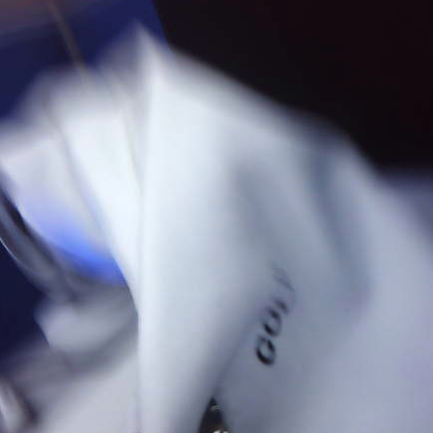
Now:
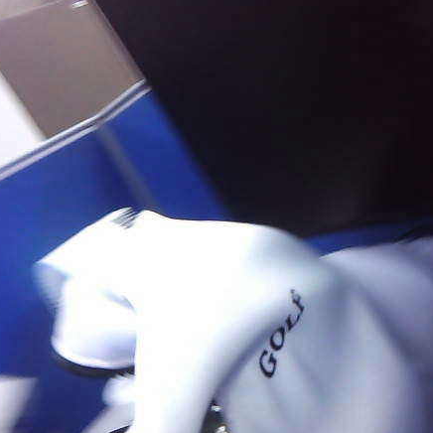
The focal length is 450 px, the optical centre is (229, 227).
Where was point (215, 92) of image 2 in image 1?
out of view
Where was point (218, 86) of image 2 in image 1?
out of view
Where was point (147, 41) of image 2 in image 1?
out of view
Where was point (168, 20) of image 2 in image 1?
out of view
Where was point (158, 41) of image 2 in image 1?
out of view
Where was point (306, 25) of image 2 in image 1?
out of view
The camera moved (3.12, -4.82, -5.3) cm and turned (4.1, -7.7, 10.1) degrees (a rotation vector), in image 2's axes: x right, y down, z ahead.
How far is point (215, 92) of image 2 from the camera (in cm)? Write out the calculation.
Match in image 1: out of view, so can't triangulate
Depth by eye ≈ 44.9 cm
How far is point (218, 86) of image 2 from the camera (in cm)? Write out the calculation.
Match in image 1: out of view, so can't triangulate
Depth by eye ≈ 44.2 cm
